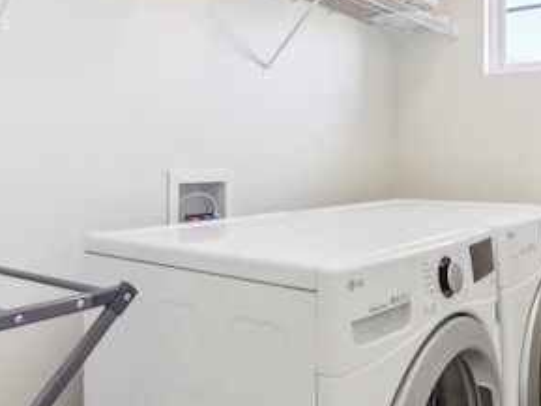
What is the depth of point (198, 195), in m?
1.781
